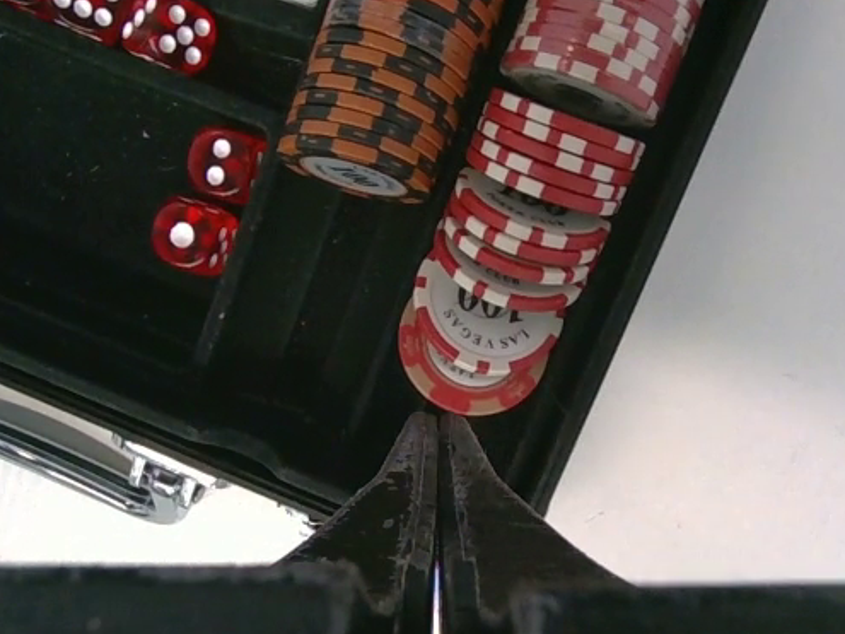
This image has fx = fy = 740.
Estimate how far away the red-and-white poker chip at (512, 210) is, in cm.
17.9
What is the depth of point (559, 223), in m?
0.176
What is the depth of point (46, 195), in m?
0.216
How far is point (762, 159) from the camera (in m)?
0.207
